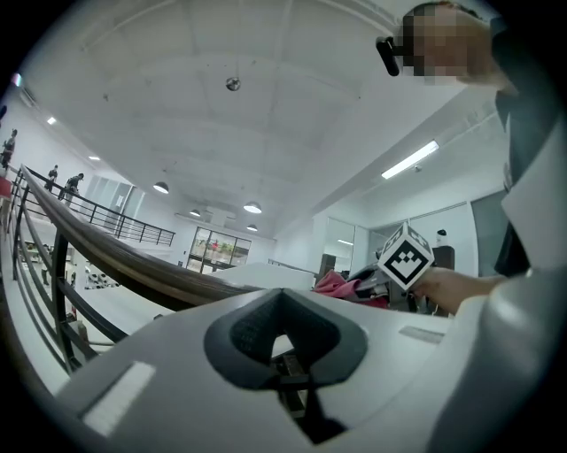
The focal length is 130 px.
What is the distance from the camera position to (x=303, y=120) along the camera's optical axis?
197.5 cm

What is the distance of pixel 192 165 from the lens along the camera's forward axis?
3.399 m

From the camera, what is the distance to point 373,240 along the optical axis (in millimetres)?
2686

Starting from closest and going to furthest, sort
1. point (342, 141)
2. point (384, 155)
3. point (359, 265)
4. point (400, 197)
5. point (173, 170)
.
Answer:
point (384, 155) → point (342, 141) → point (400, 197) → point (359, 265) → point (173, 170)

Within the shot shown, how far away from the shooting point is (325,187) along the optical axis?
72.94 inches

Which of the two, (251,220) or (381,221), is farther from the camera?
(251,220)

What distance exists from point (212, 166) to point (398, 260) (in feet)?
14.173

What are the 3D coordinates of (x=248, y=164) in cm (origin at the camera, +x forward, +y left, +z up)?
(325.4, 84.4, 162.1)

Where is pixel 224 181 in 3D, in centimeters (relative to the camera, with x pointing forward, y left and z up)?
(405.9, 183.8, 144.7)

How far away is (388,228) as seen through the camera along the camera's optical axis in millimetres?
2353

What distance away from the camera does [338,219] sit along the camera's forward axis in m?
2.804

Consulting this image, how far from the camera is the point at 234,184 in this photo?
411.9 cm

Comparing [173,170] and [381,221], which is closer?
[381,221]

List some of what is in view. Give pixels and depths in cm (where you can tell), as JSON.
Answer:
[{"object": "cloth", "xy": [337, 285], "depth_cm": 24.4}, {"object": "handrail", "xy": [133, 264]}]

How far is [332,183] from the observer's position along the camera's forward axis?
64.85 inches

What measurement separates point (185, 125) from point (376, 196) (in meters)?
4.671

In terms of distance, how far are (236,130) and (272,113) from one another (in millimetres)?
883

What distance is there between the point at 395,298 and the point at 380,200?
10.591 feet
